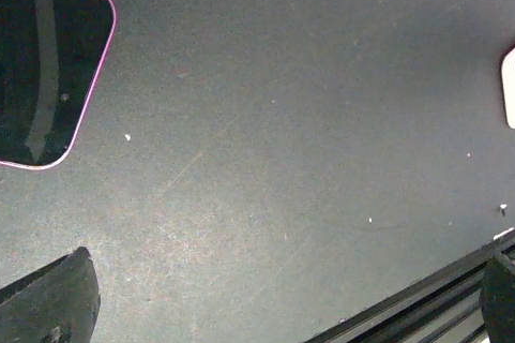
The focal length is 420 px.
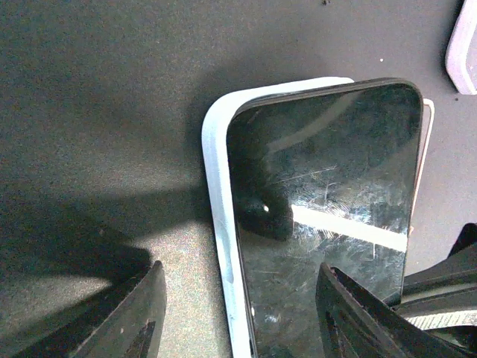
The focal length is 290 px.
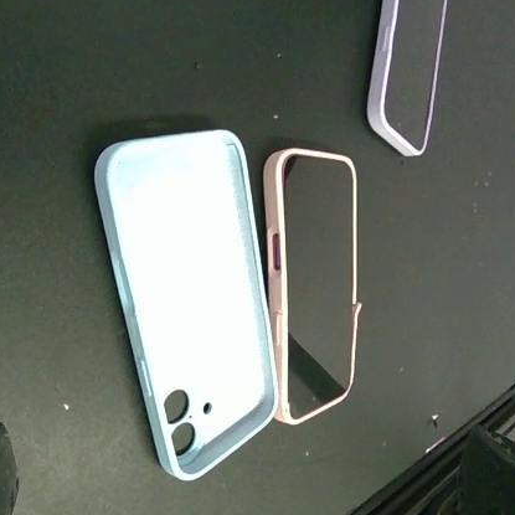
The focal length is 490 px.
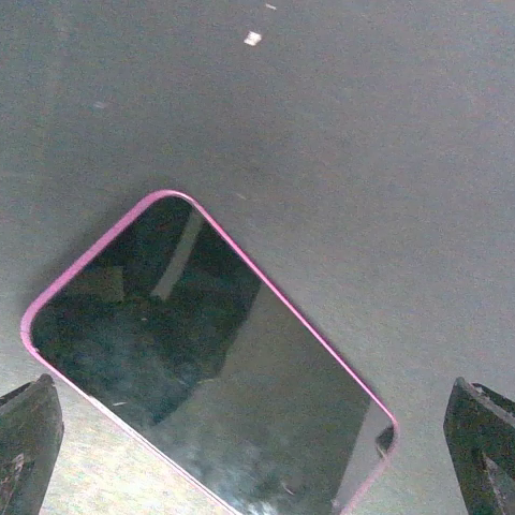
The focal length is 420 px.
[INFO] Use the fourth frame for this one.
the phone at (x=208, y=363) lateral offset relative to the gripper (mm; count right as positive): -16
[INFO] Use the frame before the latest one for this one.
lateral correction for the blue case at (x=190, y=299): left
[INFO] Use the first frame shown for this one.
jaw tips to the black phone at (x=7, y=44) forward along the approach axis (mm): 66
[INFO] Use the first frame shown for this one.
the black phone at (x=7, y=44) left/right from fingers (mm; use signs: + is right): -96
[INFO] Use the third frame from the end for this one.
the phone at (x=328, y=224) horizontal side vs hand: right
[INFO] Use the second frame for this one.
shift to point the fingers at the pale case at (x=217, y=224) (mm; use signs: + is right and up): (-8, 13)
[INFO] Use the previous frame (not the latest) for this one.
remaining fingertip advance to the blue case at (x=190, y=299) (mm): 128
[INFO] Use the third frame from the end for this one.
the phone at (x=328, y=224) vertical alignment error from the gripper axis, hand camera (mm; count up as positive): 10
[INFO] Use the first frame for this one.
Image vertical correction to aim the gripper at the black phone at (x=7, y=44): up
